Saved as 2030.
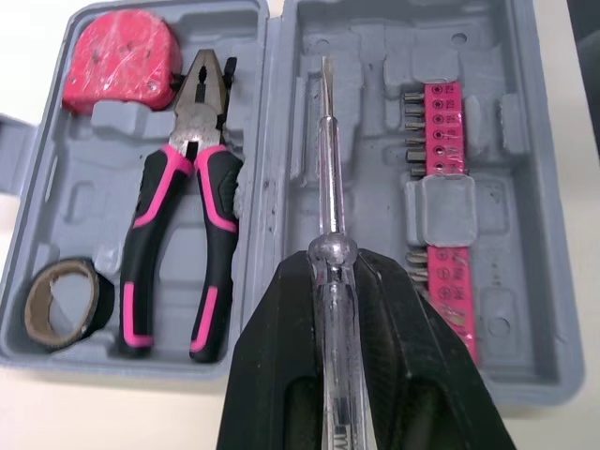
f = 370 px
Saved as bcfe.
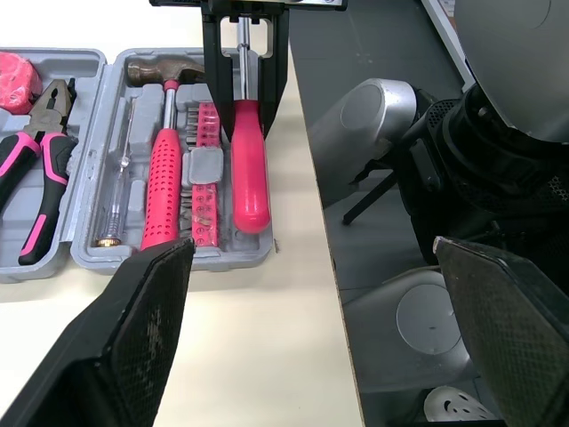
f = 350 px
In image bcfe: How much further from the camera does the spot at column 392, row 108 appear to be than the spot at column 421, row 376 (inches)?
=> Looks like 3.7in.
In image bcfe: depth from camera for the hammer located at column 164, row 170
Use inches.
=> That's 9.1in.
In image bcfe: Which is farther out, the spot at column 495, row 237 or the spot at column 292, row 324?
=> The spot at column 495, row 237, by depth.
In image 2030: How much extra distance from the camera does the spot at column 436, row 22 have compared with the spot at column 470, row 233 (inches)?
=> 1.7in.
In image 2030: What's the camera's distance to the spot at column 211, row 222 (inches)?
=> 6.4in.
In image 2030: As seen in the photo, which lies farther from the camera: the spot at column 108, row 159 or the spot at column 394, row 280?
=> I'd go with the spot at column 108, row 159.
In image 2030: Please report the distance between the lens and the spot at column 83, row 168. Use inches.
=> Approximately 7.7in.
